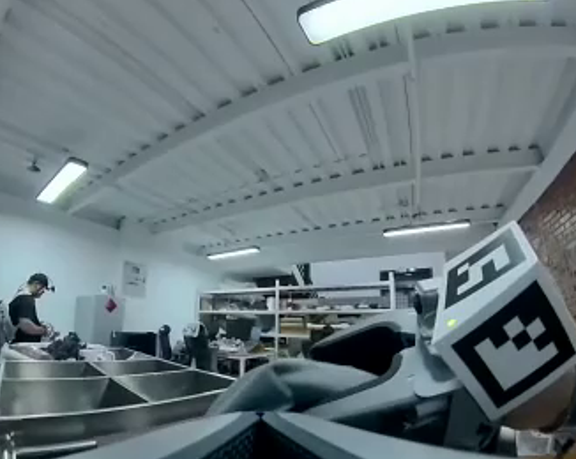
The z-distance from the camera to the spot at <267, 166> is 2.91 metres.
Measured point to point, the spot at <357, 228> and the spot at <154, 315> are 3.39 metres apart.
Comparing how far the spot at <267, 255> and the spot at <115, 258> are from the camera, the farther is the spot at <267, 255>.
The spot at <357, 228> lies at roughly 4.12 metres from the camera.
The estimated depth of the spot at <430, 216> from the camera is 3.86 metres.
